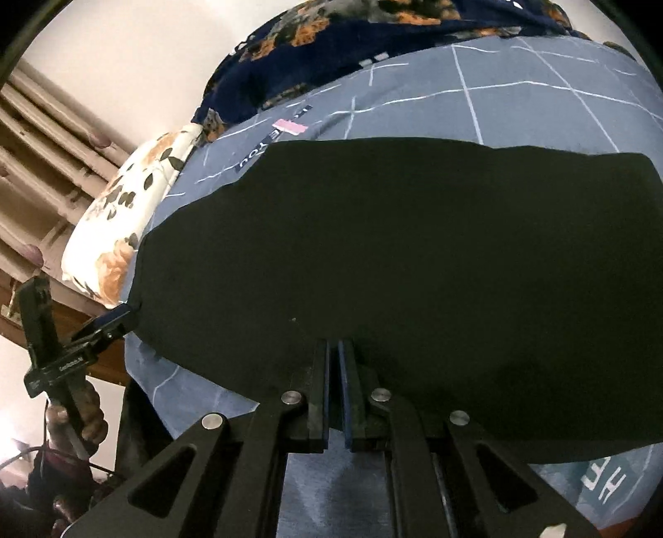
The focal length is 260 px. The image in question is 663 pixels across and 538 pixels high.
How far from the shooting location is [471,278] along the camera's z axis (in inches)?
4.07

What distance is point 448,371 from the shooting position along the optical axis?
97 mm

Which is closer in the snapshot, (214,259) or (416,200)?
(416,200)

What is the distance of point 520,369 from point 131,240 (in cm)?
71.5

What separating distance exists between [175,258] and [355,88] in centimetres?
29.9

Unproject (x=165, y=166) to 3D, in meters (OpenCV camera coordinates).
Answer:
(-0.432, -0.303, 0.533)

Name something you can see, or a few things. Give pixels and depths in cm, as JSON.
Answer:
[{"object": "pants", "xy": [414, 248], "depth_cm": 12.3}]

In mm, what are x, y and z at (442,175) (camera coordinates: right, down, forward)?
(65, -60, 129)

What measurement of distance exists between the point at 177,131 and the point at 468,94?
76.7cm

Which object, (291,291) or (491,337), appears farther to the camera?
(291,291)

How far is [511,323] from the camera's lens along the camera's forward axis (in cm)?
8.9

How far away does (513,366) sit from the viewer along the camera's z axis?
0.273 feet

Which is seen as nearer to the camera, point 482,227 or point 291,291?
point 482,227

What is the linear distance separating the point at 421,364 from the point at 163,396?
22.9cm

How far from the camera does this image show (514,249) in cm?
9.6

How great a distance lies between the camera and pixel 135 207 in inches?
19.94

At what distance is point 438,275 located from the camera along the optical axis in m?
0.112

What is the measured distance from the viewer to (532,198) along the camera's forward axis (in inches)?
3.85
